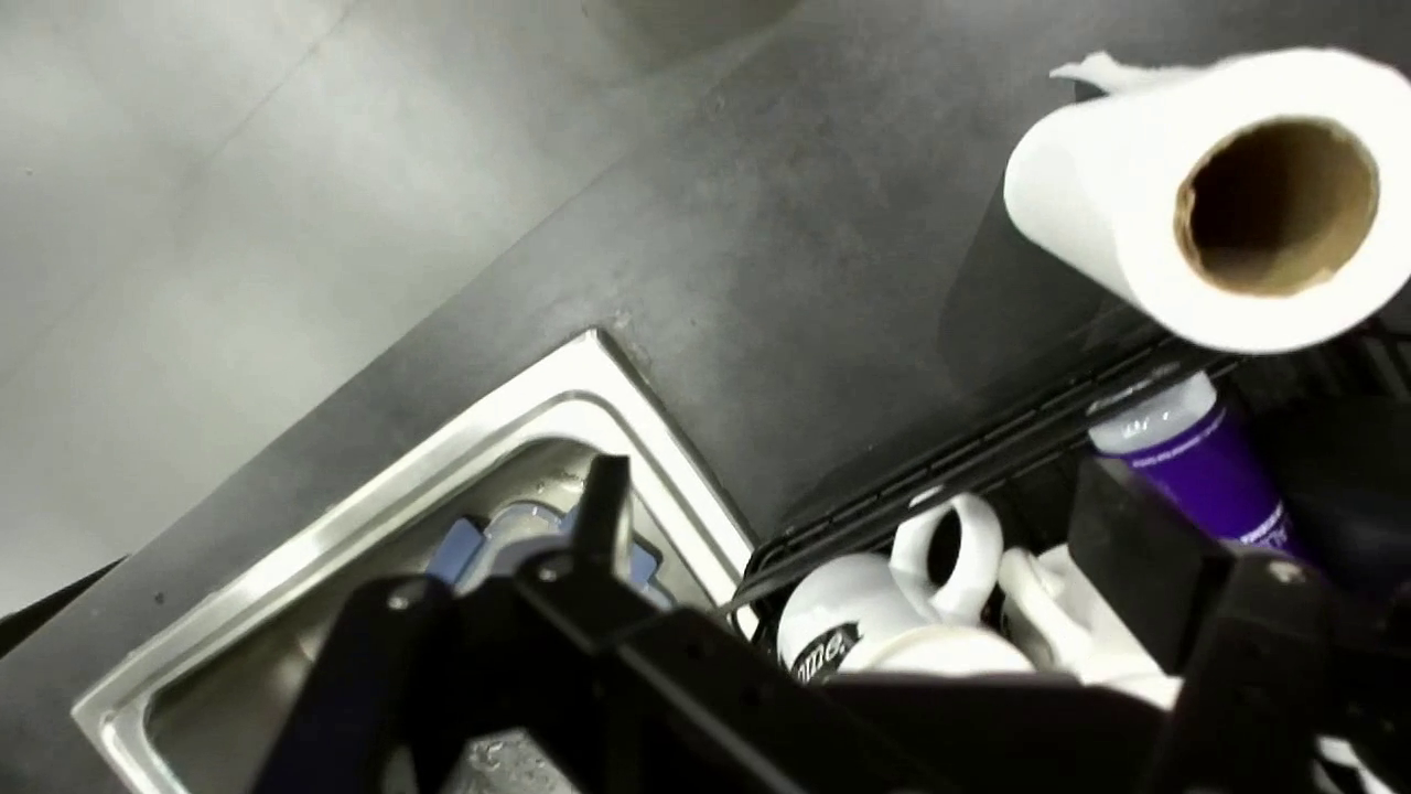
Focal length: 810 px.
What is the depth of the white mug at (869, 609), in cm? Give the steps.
Real size ≈ 10.6 cm
Edge pixels: (778, 630), (995, 582)
Size in the image = √((995 − 778)² + (630 − 582)²) = 222 px
Distance = focal length × real size / size in the image = 810 × 10.6 / 222 = 38.7 cm
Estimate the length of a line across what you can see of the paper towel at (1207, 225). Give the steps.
Real size ≈ 5.8 cm
Edge pixels: (1207, 66), (1207, 345)
Size in the image = 345 − 66 = 279 px
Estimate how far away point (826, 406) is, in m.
0.435
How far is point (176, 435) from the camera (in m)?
1.646
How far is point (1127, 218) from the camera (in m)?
0.175
